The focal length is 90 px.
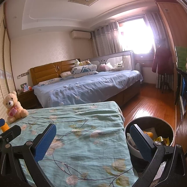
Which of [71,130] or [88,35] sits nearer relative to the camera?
[71,130]

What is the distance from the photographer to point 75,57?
9.464ft

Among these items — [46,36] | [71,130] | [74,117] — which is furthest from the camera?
[46,36]

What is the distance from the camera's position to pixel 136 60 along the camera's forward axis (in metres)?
2.345

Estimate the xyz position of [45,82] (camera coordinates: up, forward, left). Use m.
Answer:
(0.271, 1.930, 1.163)

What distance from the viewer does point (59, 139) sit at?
25.8 cm

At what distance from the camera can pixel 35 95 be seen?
179.2 centimetres

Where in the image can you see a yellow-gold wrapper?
[160, 139]

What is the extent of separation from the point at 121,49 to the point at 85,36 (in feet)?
4.866

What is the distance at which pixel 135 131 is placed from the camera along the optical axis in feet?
0.292

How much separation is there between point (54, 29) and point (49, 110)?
9.552ft

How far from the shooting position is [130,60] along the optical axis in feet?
5.775

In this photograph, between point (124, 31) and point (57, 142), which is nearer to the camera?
point (57, 142)

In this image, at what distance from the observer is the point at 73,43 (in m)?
2.774

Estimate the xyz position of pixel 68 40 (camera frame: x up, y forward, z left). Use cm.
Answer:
(188.0, 263.8, 87.4)

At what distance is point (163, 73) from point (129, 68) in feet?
2.911

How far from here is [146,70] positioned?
2201 mm

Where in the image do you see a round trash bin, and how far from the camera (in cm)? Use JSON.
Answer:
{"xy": [165, 129], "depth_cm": 24.1}

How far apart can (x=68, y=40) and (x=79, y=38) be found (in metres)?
0.503
